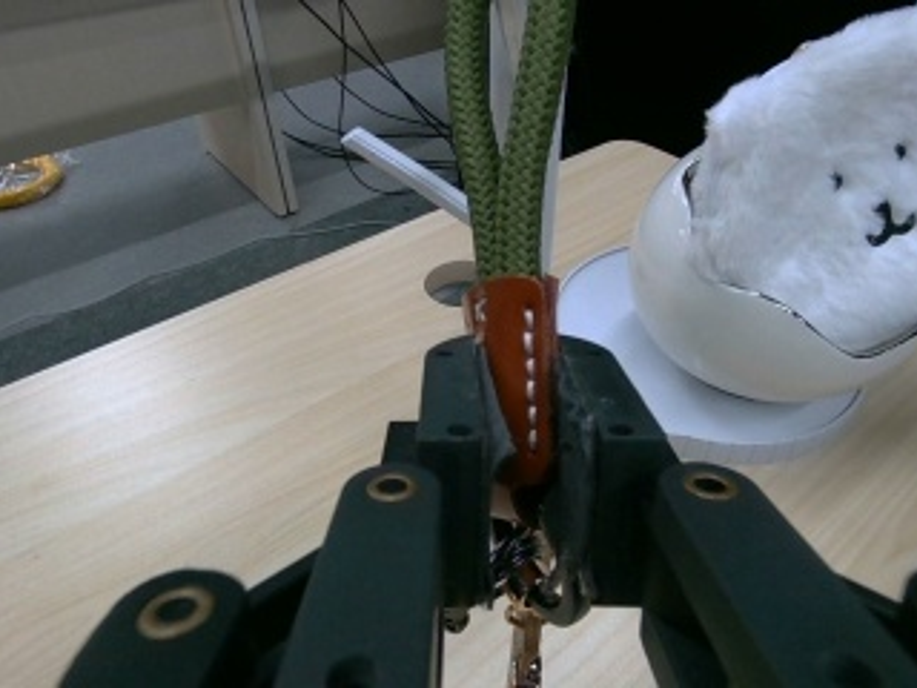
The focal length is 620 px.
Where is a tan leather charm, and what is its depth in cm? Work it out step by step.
Pixel: (511, 302)
Edges: (511, 276), (511, 485)
Size in the image = 485 - 276 = 209 px
Actual size ≈ 3.0 cm
Depth = focal length * actual size / size in the image = 620 * 3.0 / 209 = 8.9 cm
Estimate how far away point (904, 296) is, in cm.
25.2
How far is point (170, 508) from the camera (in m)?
0.279
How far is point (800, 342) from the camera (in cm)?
24.4
